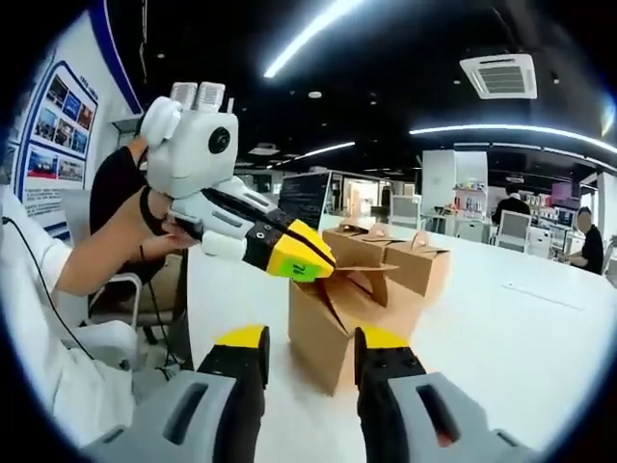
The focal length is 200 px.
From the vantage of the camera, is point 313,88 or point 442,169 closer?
point 313,88

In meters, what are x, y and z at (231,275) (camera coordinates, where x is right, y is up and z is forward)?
(-0.173, -0.092, 0.408)

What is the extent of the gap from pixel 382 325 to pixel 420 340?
122 millimetres

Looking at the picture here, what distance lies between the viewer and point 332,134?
4.660 m

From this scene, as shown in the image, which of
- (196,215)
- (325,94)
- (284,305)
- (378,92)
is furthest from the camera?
(325,94)

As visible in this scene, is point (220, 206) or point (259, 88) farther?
point (259, 88)

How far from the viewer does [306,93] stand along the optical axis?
285.2cm

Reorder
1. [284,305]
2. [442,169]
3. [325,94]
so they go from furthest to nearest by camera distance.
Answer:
[442,169] > [325,94] > [284,305]

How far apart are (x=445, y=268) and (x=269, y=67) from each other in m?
2.802

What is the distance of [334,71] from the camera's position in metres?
2.193

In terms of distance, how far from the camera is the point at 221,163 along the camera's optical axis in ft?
0.527

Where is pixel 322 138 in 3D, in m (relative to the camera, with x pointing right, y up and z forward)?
(0.278, 2.460, 4.902)

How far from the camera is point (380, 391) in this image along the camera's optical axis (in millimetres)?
49

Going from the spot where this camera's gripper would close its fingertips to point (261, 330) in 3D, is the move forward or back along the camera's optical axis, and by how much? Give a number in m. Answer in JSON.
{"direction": "back", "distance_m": 0.031}

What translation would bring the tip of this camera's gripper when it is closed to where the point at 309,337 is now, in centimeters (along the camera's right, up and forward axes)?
(-1.3, -4.3, 4.6)

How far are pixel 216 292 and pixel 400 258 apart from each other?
0.333 meters

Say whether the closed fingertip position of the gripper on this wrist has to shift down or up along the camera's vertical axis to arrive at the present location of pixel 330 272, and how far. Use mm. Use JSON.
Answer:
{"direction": "up", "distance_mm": 24}

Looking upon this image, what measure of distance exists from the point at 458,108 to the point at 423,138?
1742mm

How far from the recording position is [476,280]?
1.202 ft

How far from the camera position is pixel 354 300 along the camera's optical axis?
0.163 metres

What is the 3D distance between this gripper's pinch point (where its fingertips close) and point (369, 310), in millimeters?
47

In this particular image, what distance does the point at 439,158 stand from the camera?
168.21 inches

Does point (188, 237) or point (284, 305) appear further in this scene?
point (284, 305)

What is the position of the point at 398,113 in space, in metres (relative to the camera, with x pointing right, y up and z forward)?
(1.661, 2.282, 3.140)

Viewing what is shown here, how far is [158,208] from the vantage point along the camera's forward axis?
155mm

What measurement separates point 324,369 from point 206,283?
0.989 feet

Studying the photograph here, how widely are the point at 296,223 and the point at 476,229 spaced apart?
3.271 meters
